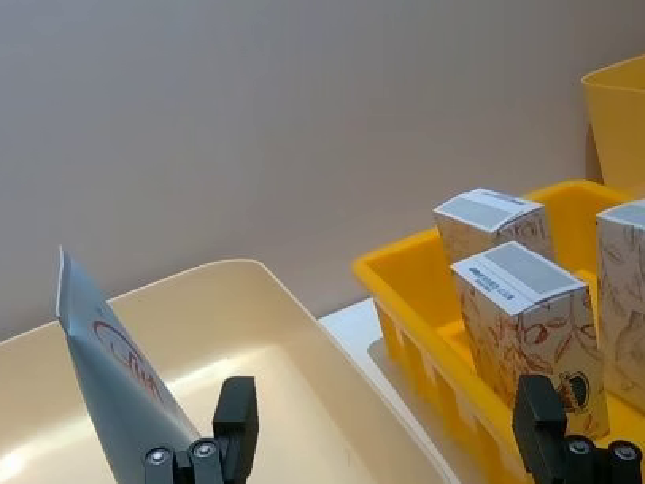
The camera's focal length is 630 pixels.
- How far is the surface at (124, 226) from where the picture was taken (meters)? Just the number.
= 0.454
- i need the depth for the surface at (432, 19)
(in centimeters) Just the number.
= 48.0
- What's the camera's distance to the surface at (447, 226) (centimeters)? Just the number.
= 36.4
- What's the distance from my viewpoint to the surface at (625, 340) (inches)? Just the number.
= 11.8
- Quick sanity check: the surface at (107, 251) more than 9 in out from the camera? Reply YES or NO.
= YES
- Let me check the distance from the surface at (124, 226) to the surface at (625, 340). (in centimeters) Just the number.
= 33.4
